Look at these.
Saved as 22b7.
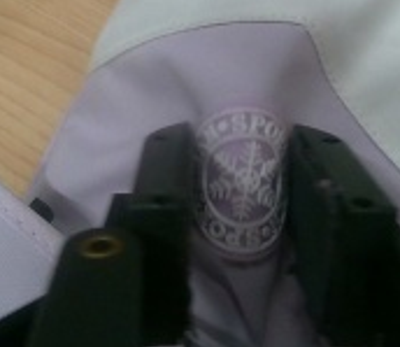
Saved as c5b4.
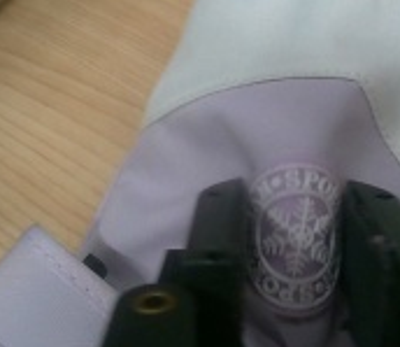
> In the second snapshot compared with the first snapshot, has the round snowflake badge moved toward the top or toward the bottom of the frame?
Toward the bottom
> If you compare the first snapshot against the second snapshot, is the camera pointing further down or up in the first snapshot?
Down
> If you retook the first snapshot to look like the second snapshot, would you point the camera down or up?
Up
